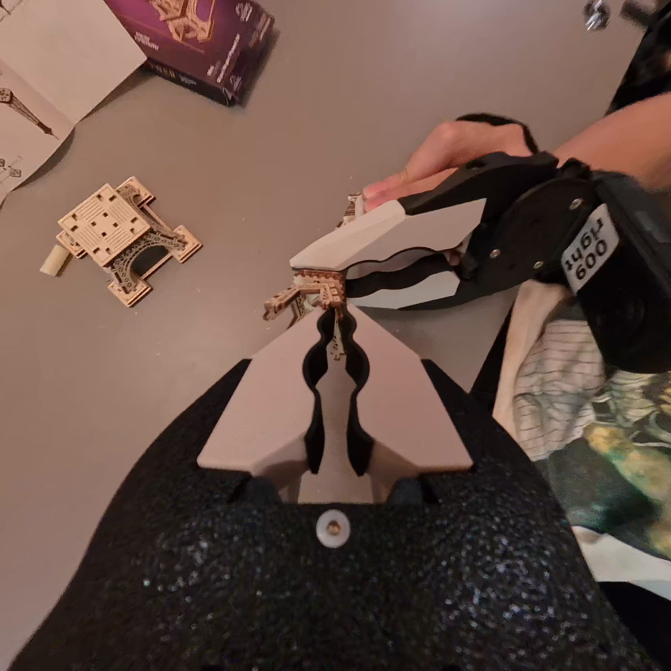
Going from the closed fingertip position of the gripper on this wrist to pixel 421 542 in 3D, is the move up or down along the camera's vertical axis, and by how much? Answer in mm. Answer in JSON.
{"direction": "down", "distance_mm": 50}

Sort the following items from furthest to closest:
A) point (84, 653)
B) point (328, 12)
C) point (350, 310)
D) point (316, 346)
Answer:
point (328, 12) > point (350, 310) > point (316, 346) > point (84, 653)

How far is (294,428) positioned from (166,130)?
0.320 metres

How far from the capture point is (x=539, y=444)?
1.037ft

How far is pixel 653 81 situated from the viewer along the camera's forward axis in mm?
972

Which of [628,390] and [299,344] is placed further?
[628,390]

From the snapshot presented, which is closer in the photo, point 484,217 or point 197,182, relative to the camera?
point 484,217

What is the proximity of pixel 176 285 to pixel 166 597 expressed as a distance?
10.22 inches

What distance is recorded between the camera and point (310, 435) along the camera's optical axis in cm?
7.1

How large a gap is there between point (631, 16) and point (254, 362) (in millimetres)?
594

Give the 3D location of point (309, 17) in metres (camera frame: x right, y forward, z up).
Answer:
(-0.026, 0.284, 0.320)

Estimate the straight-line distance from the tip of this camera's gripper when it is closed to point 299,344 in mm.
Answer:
54

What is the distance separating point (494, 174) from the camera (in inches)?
5.08

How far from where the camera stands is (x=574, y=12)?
326 mm

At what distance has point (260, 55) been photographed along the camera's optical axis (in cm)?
27.5

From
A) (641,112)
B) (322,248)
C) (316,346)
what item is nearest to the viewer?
(316,346)

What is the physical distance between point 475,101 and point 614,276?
0.284 m

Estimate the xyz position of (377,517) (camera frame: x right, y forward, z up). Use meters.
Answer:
(0.008, 0.052, -0.033)

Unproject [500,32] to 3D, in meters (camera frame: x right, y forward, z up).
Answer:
(0.183, 0.312, 0.336)

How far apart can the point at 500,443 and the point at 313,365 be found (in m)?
0.060

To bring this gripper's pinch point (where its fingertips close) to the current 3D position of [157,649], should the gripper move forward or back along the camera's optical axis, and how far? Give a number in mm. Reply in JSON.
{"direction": "back", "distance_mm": 115}

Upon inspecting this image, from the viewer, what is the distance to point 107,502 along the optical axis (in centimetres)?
24.0

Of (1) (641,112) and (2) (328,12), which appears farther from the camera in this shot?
(2) (328,12)

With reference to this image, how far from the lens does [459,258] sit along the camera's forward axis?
0.189 meters

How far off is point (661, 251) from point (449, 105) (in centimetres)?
27.7

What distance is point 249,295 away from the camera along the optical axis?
0.870 ft

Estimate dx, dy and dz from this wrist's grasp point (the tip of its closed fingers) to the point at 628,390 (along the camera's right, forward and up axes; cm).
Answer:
(25.8, 9.6, -6.3)
